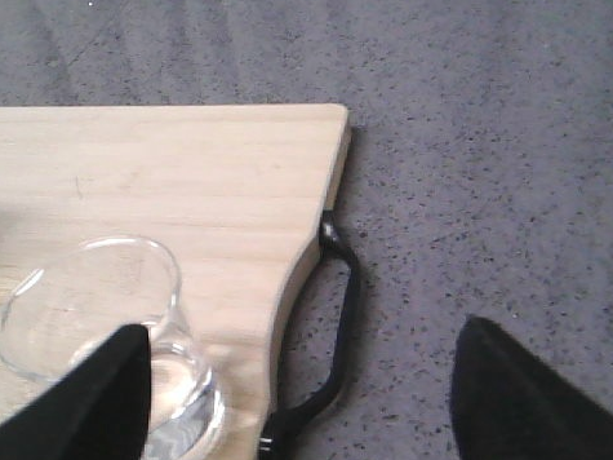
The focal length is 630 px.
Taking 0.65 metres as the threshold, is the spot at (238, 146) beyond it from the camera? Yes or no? no
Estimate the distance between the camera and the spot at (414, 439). 0.210 metres
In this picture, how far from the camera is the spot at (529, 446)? 0.086 metres
